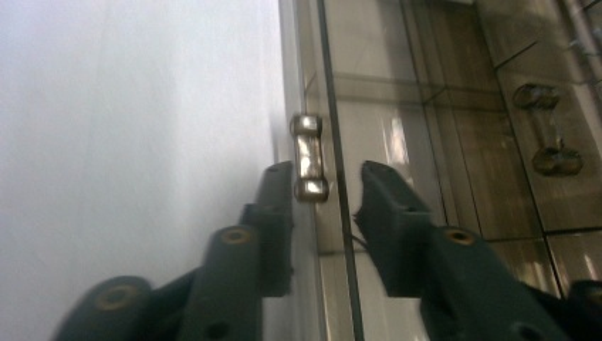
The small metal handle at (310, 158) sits 0.098 meters from the camera.
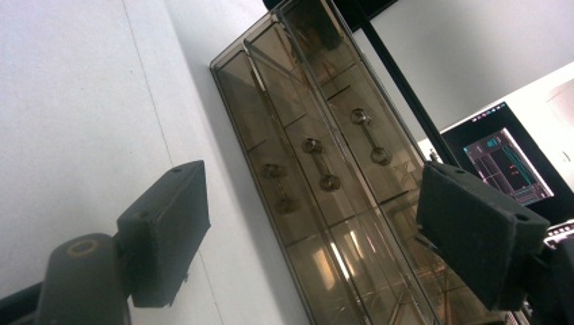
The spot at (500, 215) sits 0.067 meters from the camera.
